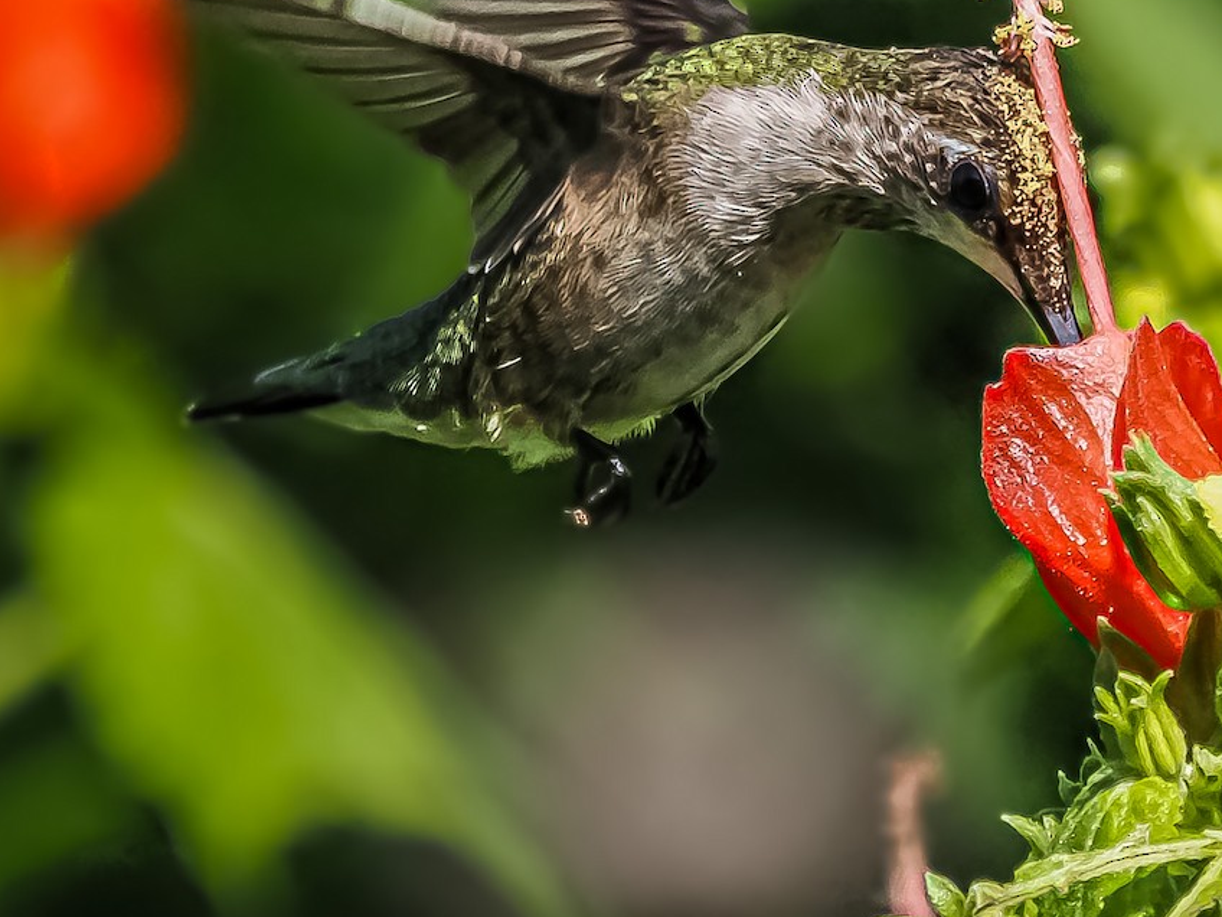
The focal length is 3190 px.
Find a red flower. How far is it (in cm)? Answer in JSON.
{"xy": [1084, 450], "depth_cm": 21.4}
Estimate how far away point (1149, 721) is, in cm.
20.3
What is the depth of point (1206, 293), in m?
0.283
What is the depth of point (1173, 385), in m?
0.208
